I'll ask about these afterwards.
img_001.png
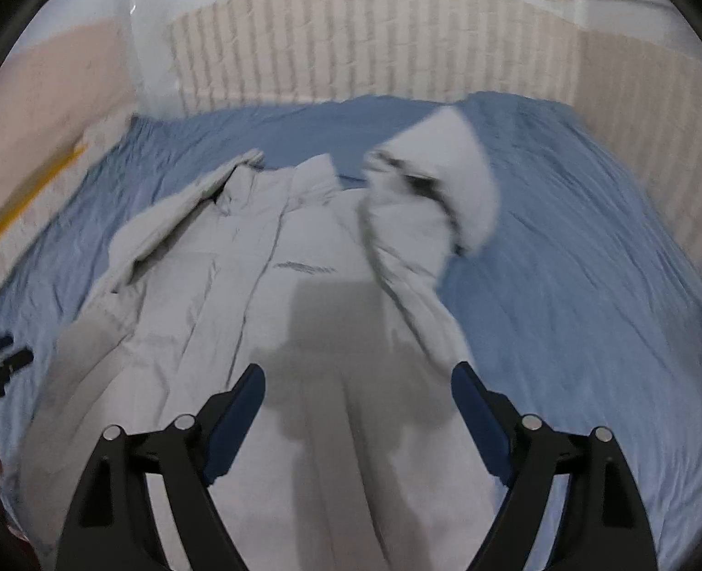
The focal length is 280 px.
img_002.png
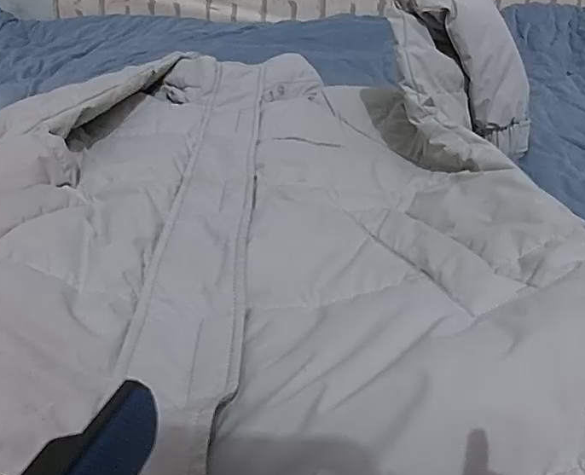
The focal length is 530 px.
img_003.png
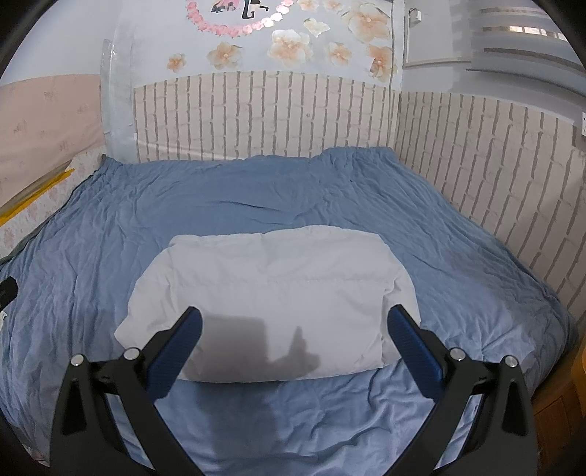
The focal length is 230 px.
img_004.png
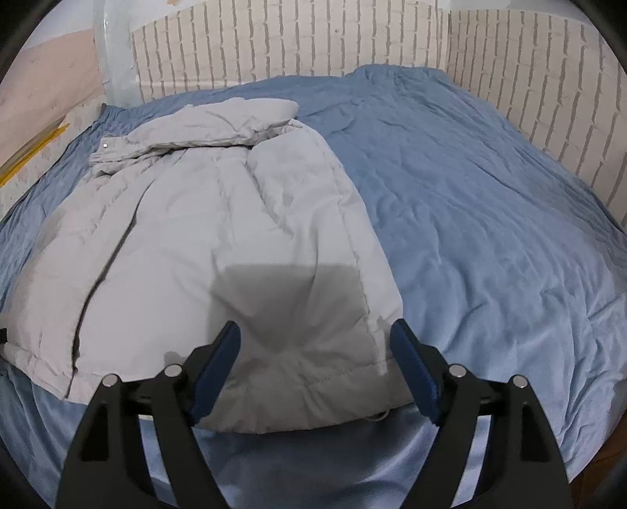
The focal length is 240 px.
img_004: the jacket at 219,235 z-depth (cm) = 17.4
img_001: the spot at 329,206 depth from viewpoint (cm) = 40.0
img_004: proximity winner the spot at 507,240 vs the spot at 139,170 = spot at 507,240
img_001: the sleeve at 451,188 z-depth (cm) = 24.9
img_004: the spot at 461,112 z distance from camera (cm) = 59.6
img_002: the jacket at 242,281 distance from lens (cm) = 28.1
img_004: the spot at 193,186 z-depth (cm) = 22.5
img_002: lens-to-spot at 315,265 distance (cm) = 29.2
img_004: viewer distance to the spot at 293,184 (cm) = 20.1
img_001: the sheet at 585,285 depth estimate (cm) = 33.8
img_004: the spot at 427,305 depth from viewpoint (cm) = 17.5
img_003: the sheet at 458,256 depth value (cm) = 60.1
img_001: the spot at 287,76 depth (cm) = 94.6
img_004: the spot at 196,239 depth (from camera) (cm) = 16.7
